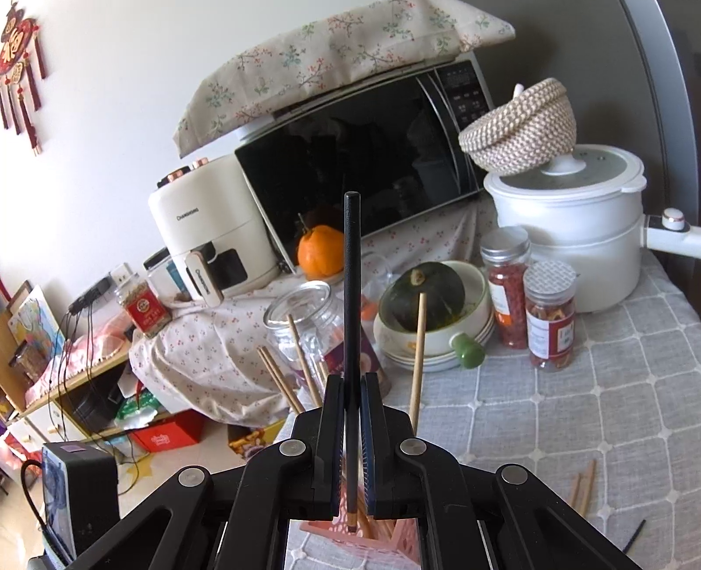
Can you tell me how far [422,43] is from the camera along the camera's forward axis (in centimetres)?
39.9

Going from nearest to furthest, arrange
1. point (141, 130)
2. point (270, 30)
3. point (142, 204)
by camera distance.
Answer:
point (270, 30)
point (141, 130)
point (142, 204)

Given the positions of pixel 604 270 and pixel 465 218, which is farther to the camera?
pixel 465 218

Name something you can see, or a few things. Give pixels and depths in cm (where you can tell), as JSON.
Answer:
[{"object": "black chopstick", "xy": [351, 280]}, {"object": "white pot", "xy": [574, 241], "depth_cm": 30.3}, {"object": "green squash", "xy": [441, 291], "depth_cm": 38.8}, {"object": "microwave", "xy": [363, 158], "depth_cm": 51.8}]

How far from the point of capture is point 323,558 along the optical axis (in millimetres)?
243

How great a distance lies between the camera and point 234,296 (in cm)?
65.4

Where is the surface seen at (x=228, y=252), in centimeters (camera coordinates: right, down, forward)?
(-25.3, -8.6, 62.3)

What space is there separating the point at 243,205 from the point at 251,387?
15.69 inches

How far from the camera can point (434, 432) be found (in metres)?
0.333

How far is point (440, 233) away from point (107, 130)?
1.004m

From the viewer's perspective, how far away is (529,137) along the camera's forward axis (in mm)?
302

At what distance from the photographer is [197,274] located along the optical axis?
571mm

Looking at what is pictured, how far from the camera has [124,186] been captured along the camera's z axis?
769 mm

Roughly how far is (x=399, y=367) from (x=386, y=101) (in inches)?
16.84

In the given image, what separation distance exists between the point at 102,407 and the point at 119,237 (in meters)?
0.551

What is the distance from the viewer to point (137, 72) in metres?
0.619

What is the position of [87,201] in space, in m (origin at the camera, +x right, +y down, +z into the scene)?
(-0.864, -0.307, 0.756)

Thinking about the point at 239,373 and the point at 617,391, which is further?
the point at 239,373
